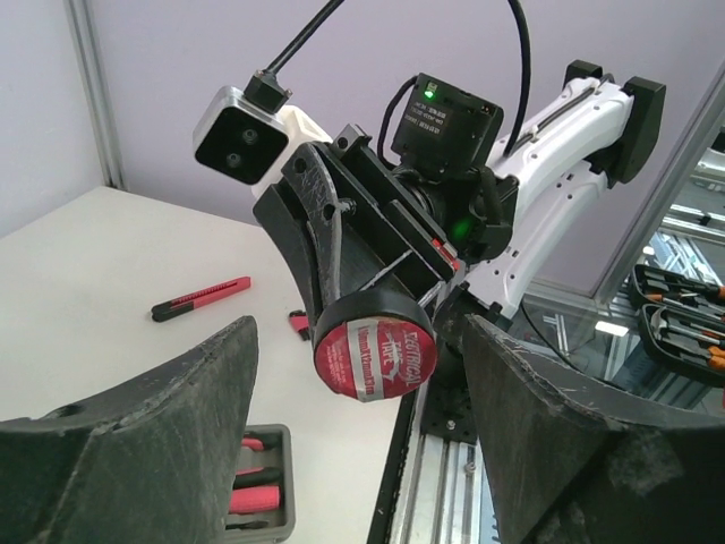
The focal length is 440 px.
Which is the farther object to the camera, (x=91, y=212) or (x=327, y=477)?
(x=91, y=212)

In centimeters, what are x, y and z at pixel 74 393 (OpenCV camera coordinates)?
(-34.4, 14.3, 51.5)

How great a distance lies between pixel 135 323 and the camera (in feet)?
2.023

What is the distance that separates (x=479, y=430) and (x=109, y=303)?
653mm

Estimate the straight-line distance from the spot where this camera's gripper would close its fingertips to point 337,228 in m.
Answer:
0.066

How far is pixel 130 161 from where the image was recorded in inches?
36.00

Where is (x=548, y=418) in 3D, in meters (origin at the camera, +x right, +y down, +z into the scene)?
(0.034, 0.027, 0.081)

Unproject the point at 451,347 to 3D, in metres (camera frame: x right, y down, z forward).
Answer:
(0.107, 0.093, 0.552)

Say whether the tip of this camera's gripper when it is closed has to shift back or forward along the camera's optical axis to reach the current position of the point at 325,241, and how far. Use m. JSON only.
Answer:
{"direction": "forward", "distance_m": 0.056}

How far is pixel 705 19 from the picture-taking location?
0.572 metres

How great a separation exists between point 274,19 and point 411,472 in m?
0.692

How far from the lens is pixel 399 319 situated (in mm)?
141

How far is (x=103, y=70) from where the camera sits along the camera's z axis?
2.674 feet

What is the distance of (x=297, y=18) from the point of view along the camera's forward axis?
692 millimetres

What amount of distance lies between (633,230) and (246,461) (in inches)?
27.05

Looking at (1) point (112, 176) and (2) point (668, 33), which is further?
(1) point (112, 176)

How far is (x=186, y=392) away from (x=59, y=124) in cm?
92.2

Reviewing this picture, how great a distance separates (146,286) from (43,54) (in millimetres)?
434

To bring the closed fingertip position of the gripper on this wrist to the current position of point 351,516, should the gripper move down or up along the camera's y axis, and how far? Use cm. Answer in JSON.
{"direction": "down", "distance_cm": 23.2}

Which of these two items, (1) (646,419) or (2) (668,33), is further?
(2) (668,33)

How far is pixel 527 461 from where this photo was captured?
0.301ft

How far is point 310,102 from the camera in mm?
760

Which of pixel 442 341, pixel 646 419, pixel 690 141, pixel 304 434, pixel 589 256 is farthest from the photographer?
pixel 589 256

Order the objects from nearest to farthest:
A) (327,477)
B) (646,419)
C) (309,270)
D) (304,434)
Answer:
(646,419) → (309,270) → (327,477) → (304,434)

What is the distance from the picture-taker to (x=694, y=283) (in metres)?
0.847

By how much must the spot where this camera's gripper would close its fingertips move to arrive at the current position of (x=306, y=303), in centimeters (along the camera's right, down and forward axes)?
(-2.5, -0.5, 5.4)

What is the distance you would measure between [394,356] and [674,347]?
0.720m
